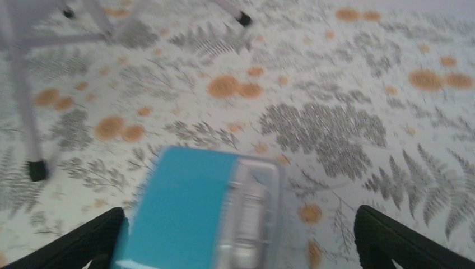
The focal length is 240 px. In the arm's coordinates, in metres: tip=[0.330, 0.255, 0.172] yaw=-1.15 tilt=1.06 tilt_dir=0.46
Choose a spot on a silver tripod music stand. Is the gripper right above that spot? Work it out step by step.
Silver tripod music stand: at (18, 46)
Where the gripper would land: below the picture
Offset right in the picture ≈ -0.245 m
Offset up in the picture ≈ 0.197 m
Picture right, in the arm's axes = (cos(yaw), sin(yaw)) = (cos(-1.15), sin(-1.15)) = (0.408, -0.913)
Picture up, in the arm's axes = (-sin(yaw), cos(yaw)) = (0.913, 0.408)
Move = offset right × picture right + offset up × picture up = -0.245 × (0.408, -0.913) + 0.197 × (0.913, 0.408) = (0.080, 0.304) m
Goal = tip + move = (0.330, 0.255) + (0.080, 0.304) = (0.410, 0.559) m
Length of the move = √(0.080² + 0.304²) = 0.314 m
Lined up (within 0.02 m)? 0.314 ≥ 0.02, so no
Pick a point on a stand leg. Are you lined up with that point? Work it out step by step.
Stand leg: at (37, 165)
Where the gripper would land: below the picture
Offset right in the picture ≈ -0.262 m
Offset up in the picture ≈ 0.109 m
Picture right, in the arm's axes = (cos(yaw), sin(yaw)) = (cos(-1.15), sin(-1.15)) = (0.408, -0.913)
Picture up, in the arm's axes = (-sin(yaw), cos(yaw)) = (0.913, 0.408)
Move = offset right × picture right + offset up × picture up = -0.262 × (0.408, -0.913) + 0.109 × (0.913, 0.408) = (-0.007, 0.284) m
Goal = tip + move = (0.330, 0.255) + (-0.007, 0.284) = (0.323, 0.539) m
Length of the move = √((-0.007)² + 0.284²) = 0.284 m
Lined up (within 0.02 m)? 0.284 ≥ 0.02, so no
